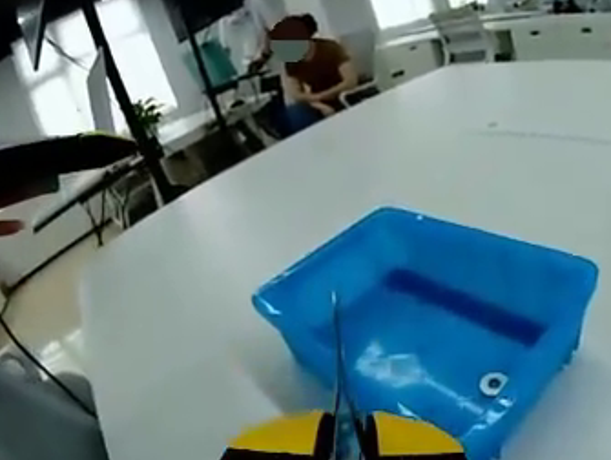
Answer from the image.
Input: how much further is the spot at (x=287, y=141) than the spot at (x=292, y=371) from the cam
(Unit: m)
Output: 0.592 meters
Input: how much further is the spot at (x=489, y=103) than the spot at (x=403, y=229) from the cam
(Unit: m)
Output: 0.346 meters
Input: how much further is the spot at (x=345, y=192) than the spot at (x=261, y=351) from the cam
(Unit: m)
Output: 0.197 meters
